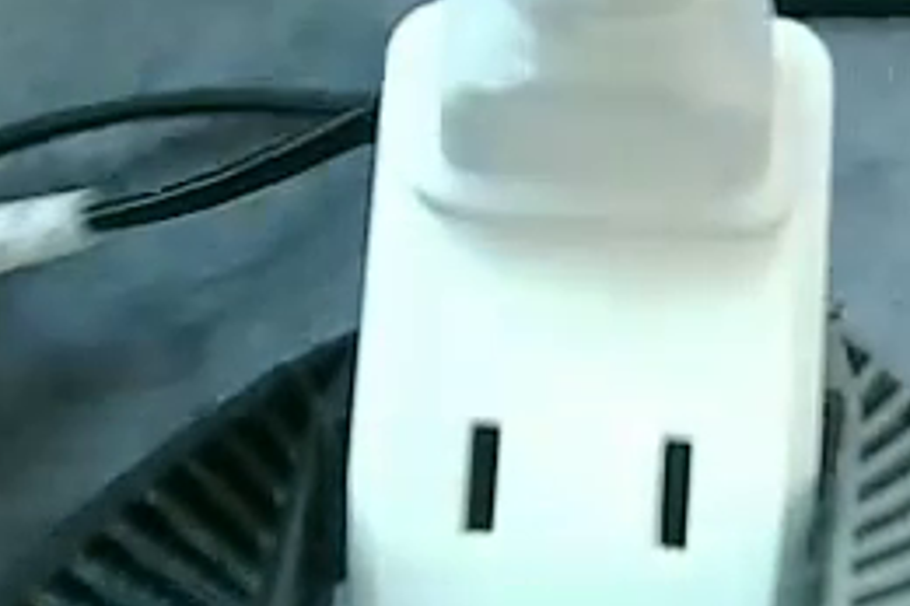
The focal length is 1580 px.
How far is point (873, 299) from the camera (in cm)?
17.7
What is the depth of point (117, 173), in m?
0.226
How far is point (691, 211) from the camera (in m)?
0.106
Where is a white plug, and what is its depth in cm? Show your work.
Location: (586, 418)
Edges: (365, 298), (823, 321)
Size in pixels = sqrt((823 - 365)^2 + (321 - 298)^2) = 459 px
Real size: about 3.2 cm
Depth = focal length * real size / size in pixels = 1580 * 3.2 / 459 = 11.0 cm
